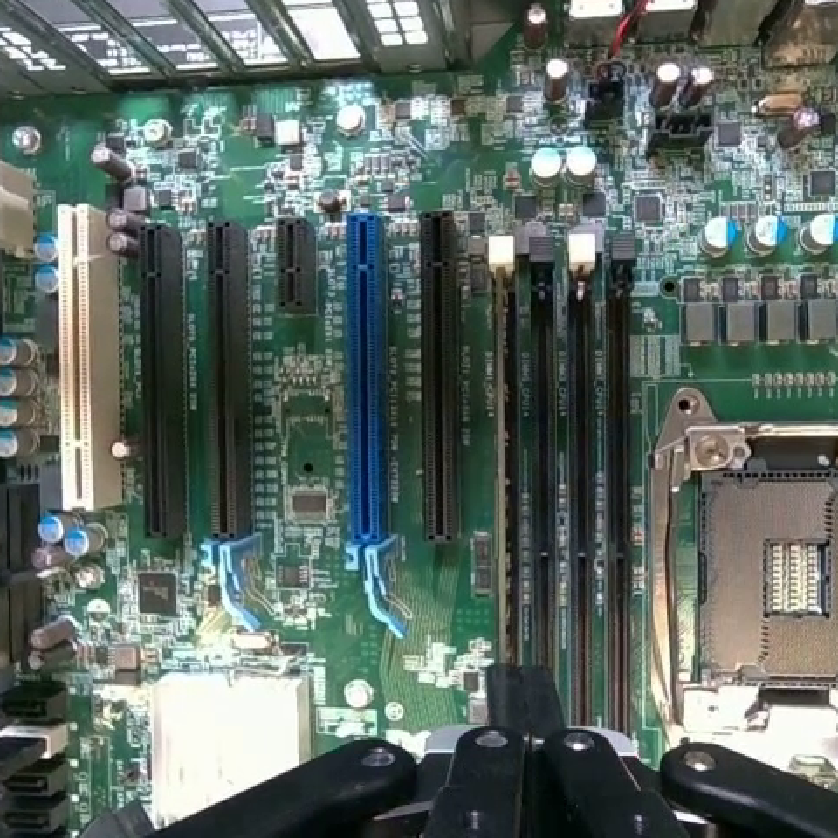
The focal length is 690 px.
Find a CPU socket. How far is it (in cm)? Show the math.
Pixel: (789, 578)
Edge pixels: (795, 423), (800, 761)
Size in the image = √((800 - 795)² + (761 - 423)²) = 338 px
Actual size ≈ 8.8 cm
Depth = focal length × actual size / size in the image = 690 × 8.8 / 338 = 18.0 cm
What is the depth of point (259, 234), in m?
0.200
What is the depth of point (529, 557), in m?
0.191
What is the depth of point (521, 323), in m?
0.191
